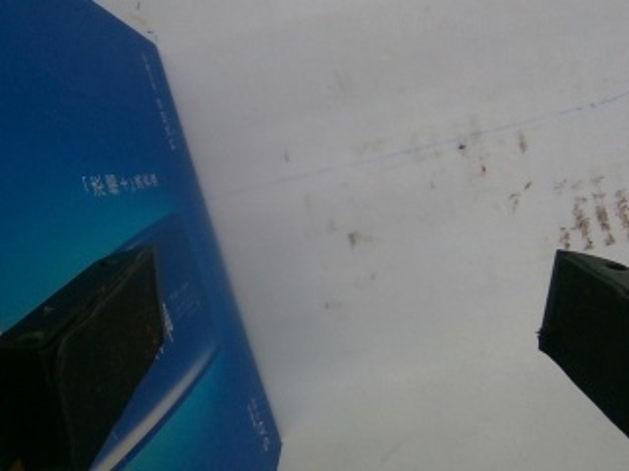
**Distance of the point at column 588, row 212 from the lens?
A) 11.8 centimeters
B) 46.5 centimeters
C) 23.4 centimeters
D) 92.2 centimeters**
C)

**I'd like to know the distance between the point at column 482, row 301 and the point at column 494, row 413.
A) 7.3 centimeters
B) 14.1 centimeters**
A)

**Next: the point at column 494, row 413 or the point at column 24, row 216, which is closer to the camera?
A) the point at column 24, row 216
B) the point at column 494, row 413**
A)

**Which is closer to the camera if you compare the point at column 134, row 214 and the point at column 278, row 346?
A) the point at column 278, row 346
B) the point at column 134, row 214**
B)

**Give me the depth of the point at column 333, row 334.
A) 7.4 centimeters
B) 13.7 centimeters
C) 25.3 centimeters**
C)

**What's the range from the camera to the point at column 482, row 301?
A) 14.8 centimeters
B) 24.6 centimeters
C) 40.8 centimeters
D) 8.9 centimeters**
B)

